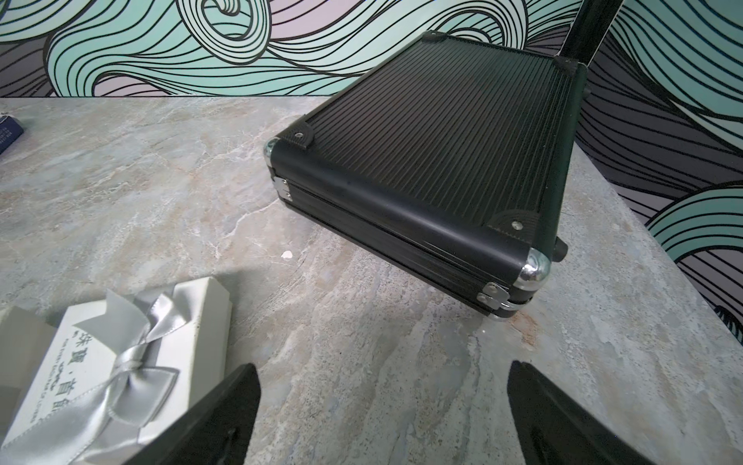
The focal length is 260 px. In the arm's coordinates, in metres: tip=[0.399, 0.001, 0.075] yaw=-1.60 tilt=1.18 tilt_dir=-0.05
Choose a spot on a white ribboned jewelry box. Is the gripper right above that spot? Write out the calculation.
White ribboned jewelry box: at (76, 367)
Where the gripper would land: (374, 412)
Error right in the picture: about -0.141 m
Error up in the picture: about 0.010 m
Picture right, in the arm's axes = (cos(yaw), sin(yaw)) = (cos(-1.60), sin(-1.60)) = (-0.029, -1.000)
Picture up, in the arm's axes = (-sin(yaw), cos(yaw)) = (1.000, -0.029)
Move = error right * picture right + error up * picture up = -0.141 * (-0.029, -1.000) + 0.010 * (1.000, -0.029) = (0.014, 0.141) m
Goal = tip + move = (0.399, 0.001) + (0.014, 0.141) = (0.413, 0.142) m
Length of the move = sqrt(0.014^2 + 0.141^2) = 0.142 m
Lined up (within 0.02 m)? 0.142 >= 0.02, so no
